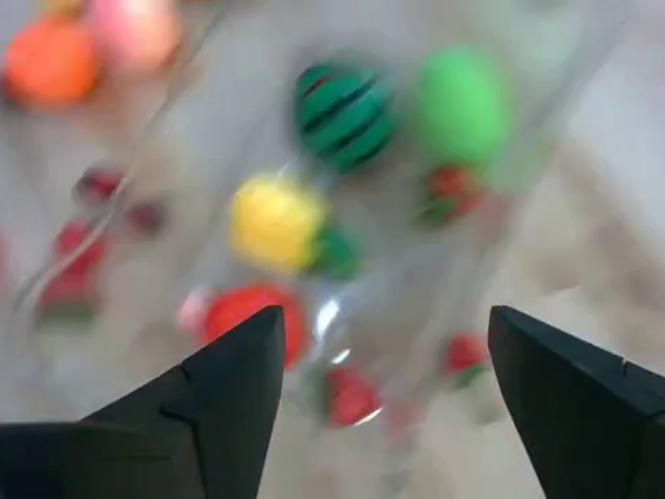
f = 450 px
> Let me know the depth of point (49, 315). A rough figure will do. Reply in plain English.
Roughly 296 millimeters.
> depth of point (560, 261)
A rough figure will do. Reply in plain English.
Around 257 millimeters.
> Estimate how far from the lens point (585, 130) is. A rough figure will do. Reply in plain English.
264 millimeters, roughly.
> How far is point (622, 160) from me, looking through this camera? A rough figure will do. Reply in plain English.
Close to 258 millimeters.
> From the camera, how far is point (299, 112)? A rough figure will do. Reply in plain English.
It's roughly 235 millimeters from the lens.
